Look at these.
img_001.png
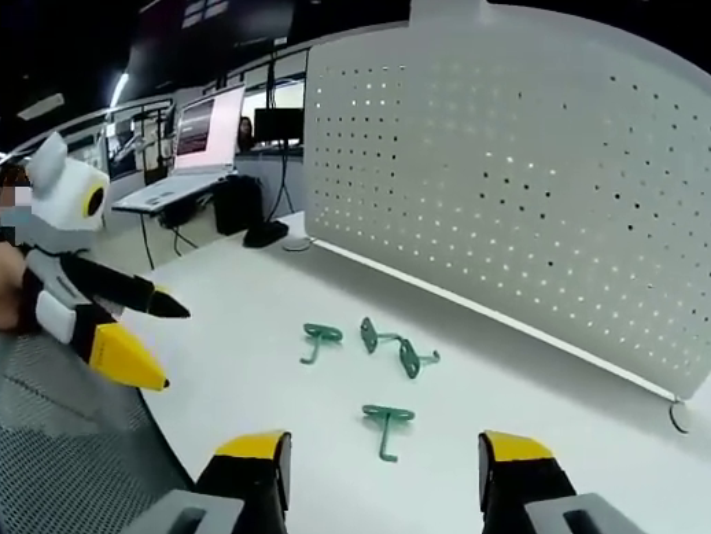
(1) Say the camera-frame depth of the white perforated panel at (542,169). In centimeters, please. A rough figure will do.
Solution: 25 cm.
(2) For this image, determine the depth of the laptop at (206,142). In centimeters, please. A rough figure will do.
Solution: 69 cm.
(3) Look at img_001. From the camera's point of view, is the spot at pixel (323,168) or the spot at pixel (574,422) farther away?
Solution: The spot at pixel (323,168).
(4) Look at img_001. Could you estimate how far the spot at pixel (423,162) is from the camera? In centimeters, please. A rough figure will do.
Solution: 35 cm.
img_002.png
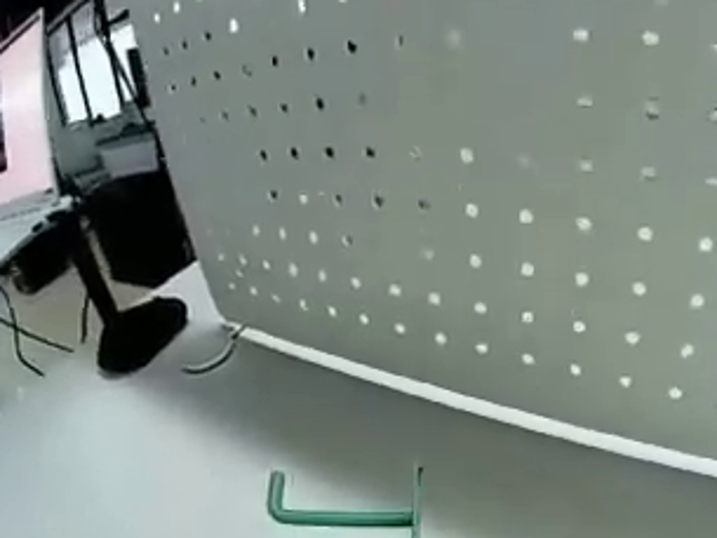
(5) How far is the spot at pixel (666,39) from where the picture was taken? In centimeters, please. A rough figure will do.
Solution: 13 cm.
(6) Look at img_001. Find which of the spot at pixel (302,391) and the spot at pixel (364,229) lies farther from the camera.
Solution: The spot at pixel (364,229).
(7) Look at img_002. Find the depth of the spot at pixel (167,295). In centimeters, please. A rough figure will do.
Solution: 51 cm.
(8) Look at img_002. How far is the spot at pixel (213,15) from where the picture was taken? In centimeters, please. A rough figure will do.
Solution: 25 cm.
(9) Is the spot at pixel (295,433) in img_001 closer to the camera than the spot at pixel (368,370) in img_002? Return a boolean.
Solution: True
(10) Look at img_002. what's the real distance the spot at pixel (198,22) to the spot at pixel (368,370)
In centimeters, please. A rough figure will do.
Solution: 25 cm.
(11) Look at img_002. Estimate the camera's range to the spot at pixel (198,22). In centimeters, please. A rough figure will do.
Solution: 26 cm.
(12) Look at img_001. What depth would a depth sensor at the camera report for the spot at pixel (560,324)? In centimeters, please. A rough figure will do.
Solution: 29 cm.
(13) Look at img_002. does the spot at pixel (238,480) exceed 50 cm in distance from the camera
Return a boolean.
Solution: False
